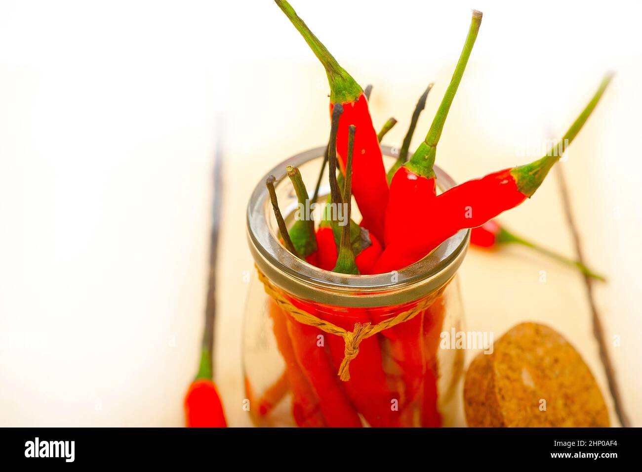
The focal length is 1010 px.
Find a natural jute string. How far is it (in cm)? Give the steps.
Position in the image: (341, 331)
Edge pixels: (265, 291), (429, 306)
Span in the image = √((429 − 265)² + (306 − 291)²) = 165 px
True span ≈ 4.1 cm
Depth = focal length × true span ÷ span in the image = 1010 × 4.1 ÷ 165 = 25.1 cm
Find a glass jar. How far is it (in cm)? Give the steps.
Position in the image: (348, 327)
Edge pixels: (248, 233), (455, 424)
Span in the image = √((455 − 248)² + (424 − 233)²) = 282 px
True span ≈ 7.3 cm
Depth = focal length × true span ÷ span in the image = 1010 × 7.3 ÷ 282 = 26.1 cm
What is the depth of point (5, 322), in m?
0.333
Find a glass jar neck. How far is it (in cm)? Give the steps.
Position in the image: (340, 282)
Edge pixels: (247, 227), (447, 280)
Span in the image = √((447 − 247)² + (280 − 227)²) = 207 px
True span ≈ 5.0 cm
Depth = focal length × true span ÷ span in the image = 1010 × 5.0 ÷ 207 = 24.4 cm
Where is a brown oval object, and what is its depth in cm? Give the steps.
Position in the image: (533, 384)
Edge pixels: (466, 377), (601, 393)
Span in the image = √((601 − 466)² + (393 − 377)²) = 136 px
True span ≈ 3.8 cm
Depth = focal length × true span ÷ span in the image = 1010 × 3.8 ÷ 136 = 28.2 cm
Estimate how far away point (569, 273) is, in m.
0.345
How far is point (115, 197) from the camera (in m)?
0.373
